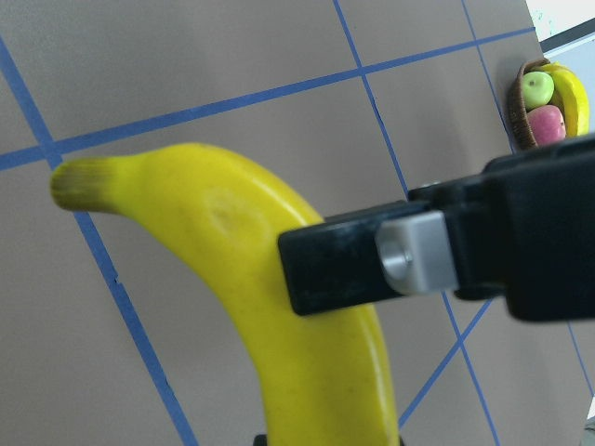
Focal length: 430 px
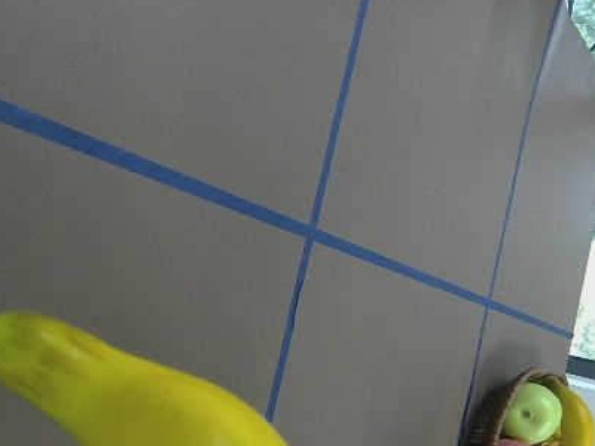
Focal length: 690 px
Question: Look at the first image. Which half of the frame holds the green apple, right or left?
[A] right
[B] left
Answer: [A] right

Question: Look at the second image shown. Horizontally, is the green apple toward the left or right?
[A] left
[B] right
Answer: [B] right

